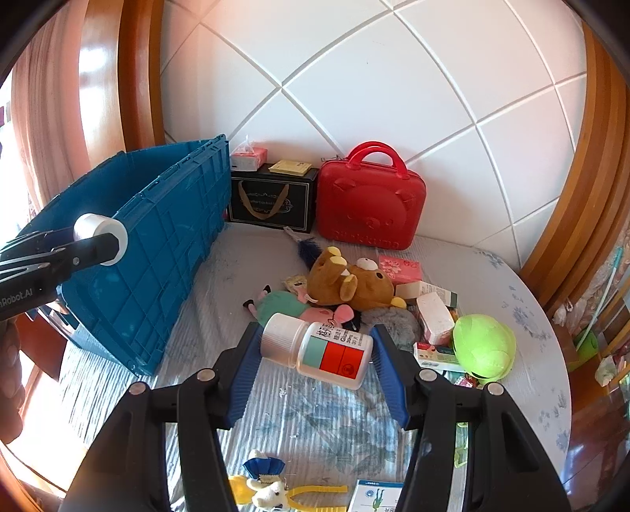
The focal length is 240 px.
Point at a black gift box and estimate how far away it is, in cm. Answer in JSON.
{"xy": [272, 199], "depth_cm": 68.6}
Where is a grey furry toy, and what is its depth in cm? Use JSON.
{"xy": [403, 327], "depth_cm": 39.4}
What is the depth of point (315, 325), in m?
0.11
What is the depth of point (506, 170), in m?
0.58
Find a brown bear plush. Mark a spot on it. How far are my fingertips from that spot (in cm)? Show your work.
Where the fingertips would meet: pixel (316, 333), depth ≈ 12.9 cm
Brown bear plush: pixel (364, 286), depth ≈ 43.3 cm
Ahead = object depth − fingertip depth = 43.3 − 12.9 = 30.4 cm
Right of the fingertips ≈ 8.9 cm
Down from the fingertips ≈ 0.1 cm
Straight-line distance = √(ahead² + right² + down²) = √(30.4² + 8.9² + 0.1²) = 31.7 cm
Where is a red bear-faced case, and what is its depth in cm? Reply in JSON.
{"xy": [368, 203], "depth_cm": 59.8}
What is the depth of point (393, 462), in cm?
29.2
